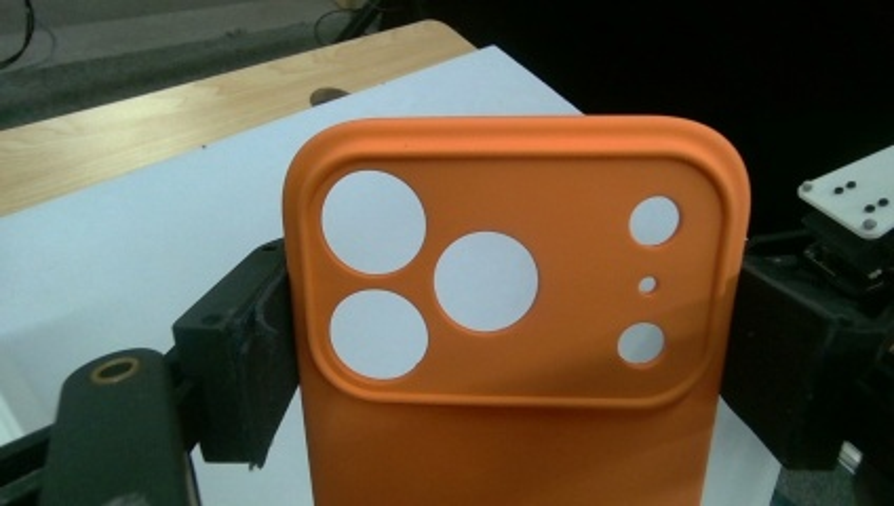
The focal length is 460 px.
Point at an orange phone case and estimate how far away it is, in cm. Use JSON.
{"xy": [523, 420], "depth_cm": 8.4}
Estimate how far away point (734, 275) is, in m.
0.08
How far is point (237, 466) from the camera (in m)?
0.25
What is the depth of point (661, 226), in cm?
47.5
